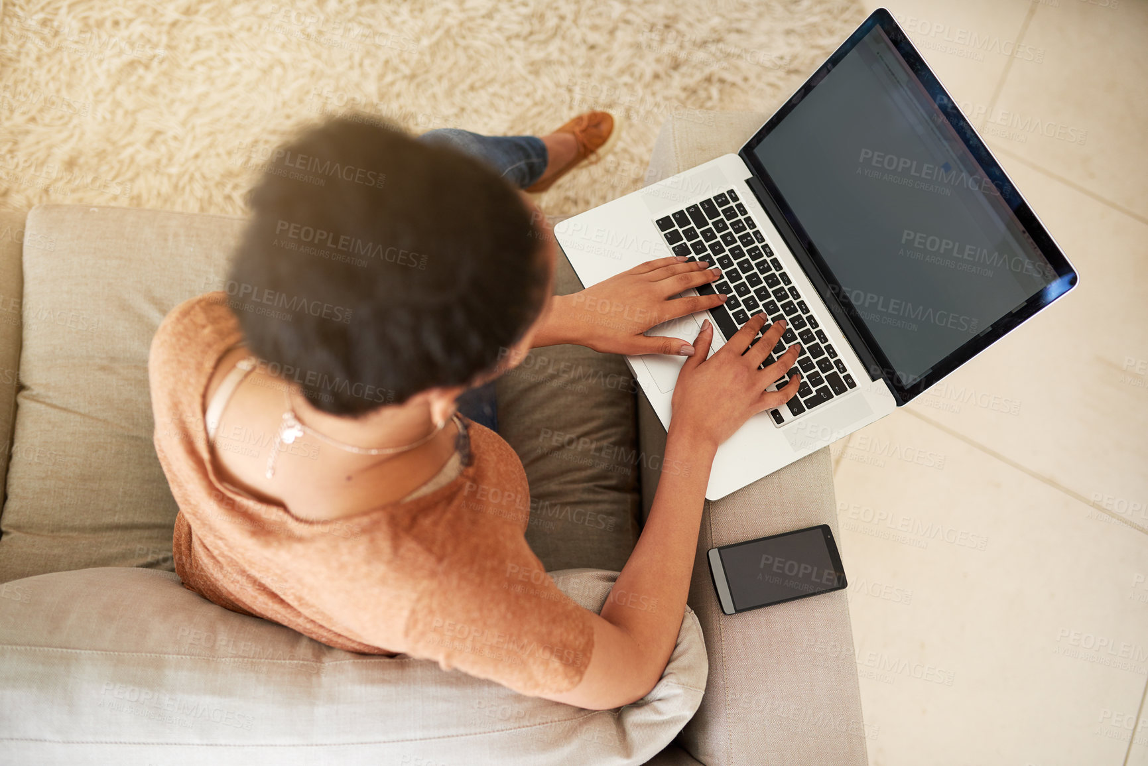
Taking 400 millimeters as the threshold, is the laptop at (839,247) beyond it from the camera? Yes
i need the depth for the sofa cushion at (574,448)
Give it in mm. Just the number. 1027
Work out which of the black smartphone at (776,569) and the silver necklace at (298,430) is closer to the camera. silver necklace
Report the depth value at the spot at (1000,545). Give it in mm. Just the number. 1368
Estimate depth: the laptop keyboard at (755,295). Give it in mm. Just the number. 955
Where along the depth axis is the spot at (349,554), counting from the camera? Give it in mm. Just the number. 615
